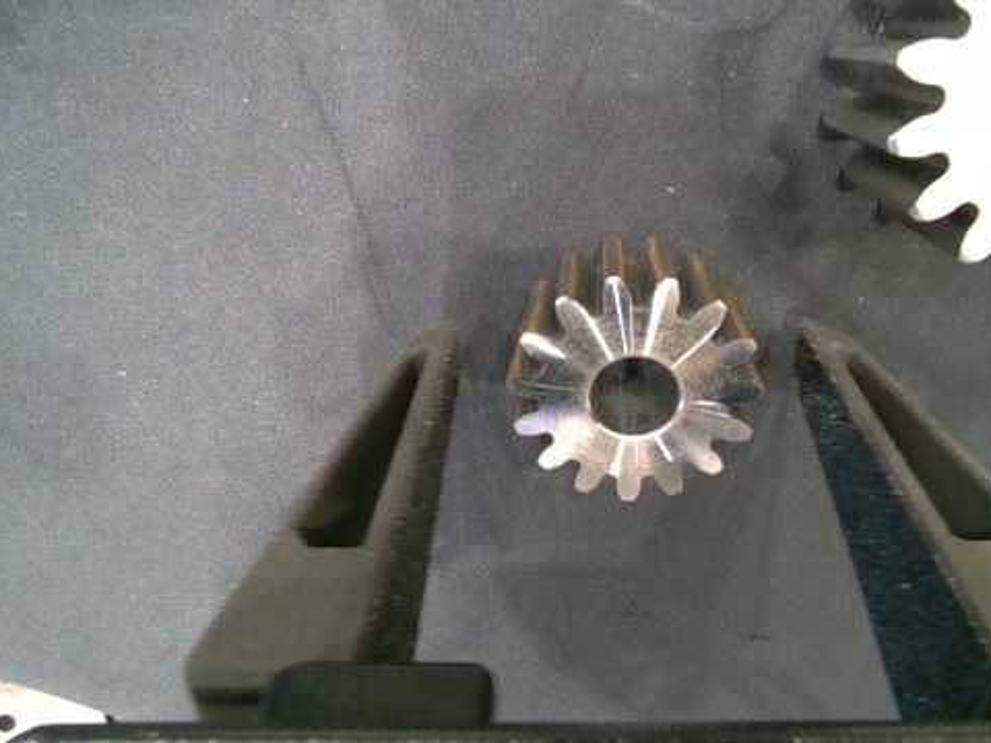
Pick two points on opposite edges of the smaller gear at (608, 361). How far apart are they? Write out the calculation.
True size ≈ 3.8 cm
Endpoints: (520, 337), (749, 400)
Size in the image = √((749 - 520)² + (400 - 337)²) = 238 px
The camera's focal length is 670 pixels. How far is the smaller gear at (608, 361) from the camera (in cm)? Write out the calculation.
Distance from the camera = focal length × true size / size in the image = 670 × 3.8 / 238 = 10.7 cm
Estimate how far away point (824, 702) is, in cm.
17.5
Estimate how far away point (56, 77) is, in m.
0.114
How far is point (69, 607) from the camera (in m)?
0.172
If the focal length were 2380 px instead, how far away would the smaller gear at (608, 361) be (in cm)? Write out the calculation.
Distance from the camera = focal length × true size / size in the image = 2380 × 3.8 / 238 = 38.0 cm
